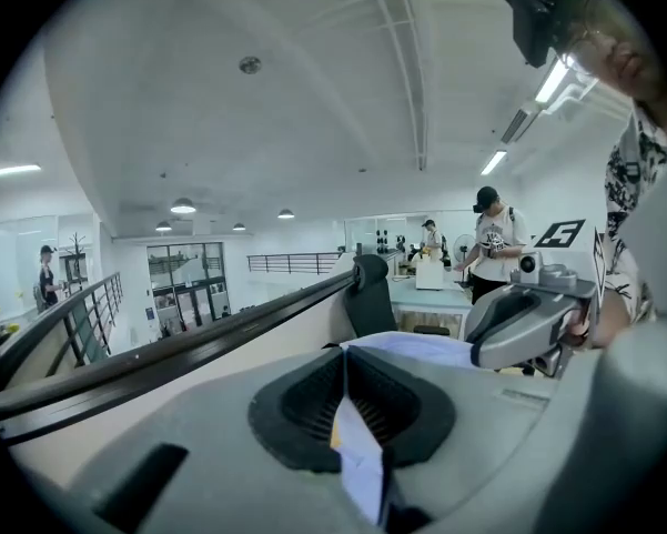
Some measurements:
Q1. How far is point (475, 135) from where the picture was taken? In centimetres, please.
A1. 227.4 centimetres

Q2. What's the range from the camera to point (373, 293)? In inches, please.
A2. 36.2 inches

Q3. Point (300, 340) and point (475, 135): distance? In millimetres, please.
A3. 4645 millimetres

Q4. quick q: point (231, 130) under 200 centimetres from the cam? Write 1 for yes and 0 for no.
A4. 0

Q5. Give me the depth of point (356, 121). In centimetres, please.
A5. 257.8 centimetres

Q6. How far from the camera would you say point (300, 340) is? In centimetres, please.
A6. 56.0 centimetres

